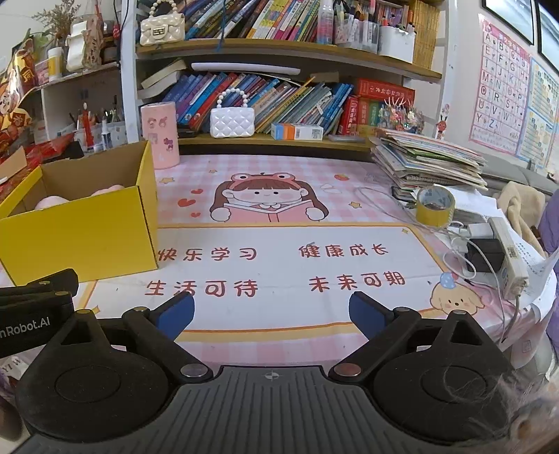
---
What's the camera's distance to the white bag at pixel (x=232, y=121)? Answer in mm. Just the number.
670
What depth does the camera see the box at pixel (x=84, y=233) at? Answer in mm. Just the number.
244
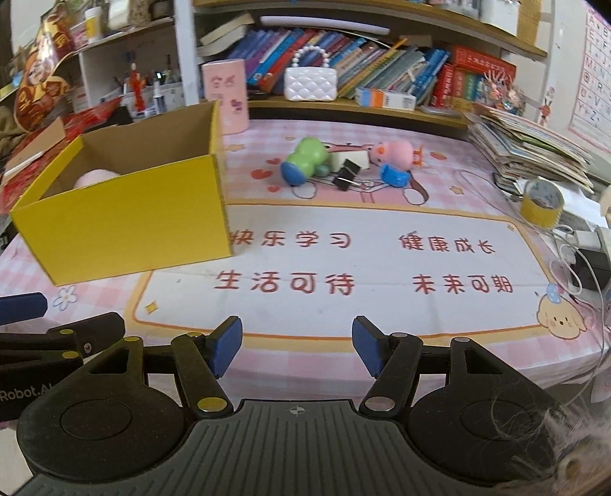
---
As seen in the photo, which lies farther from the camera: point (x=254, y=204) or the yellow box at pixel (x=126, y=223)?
point (x=254, y=204)
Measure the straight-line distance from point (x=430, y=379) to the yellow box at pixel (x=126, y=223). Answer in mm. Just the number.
293
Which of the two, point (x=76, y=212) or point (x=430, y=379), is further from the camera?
point (x=76, y=212)
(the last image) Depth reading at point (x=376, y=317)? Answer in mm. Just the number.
245
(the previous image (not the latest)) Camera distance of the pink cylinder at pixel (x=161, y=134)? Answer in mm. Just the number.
552
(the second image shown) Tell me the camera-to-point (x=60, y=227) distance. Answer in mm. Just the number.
213
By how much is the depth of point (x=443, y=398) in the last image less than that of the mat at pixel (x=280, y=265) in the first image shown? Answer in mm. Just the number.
282
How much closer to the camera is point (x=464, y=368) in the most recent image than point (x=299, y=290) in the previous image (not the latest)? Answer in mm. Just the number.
237
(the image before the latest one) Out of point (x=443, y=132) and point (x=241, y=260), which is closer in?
point (x=241, y=260)
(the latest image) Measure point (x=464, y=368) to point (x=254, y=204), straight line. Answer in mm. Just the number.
333
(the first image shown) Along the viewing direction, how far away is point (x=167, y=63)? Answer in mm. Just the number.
633
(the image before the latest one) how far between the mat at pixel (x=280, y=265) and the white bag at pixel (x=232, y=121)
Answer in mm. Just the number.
497
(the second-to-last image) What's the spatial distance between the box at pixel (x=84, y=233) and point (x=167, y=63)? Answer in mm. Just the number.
655
